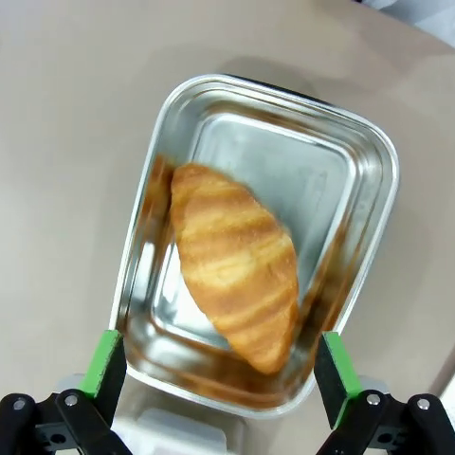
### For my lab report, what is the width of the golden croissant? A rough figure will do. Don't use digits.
Seven centimetres

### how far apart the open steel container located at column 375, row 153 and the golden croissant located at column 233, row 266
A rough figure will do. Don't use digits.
Ten centimetres

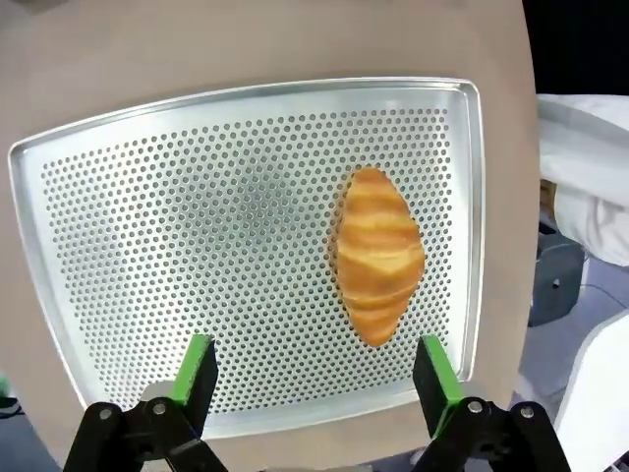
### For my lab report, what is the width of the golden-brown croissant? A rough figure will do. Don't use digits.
Seven centimetres

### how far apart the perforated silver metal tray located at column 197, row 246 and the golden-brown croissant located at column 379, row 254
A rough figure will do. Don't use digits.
Fourteen centimetres

